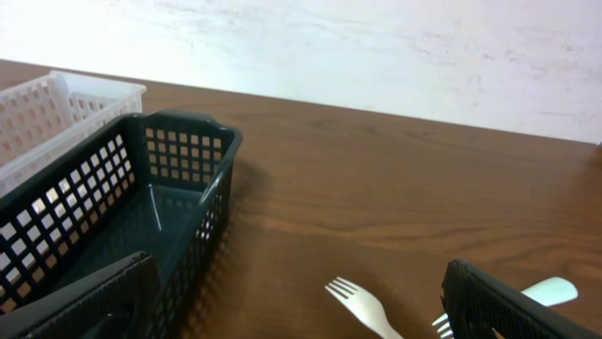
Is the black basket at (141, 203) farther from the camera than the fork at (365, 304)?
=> Yep.
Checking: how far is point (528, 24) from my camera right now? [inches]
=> 18.6 in.
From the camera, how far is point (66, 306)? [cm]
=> 6.0 cm.
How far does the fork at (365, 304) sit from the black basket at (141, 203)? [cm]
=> 24.5 cm.
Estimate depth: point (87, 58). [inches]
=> 22.7 in.
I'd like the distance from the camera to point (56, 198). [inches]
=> 9.2 in.
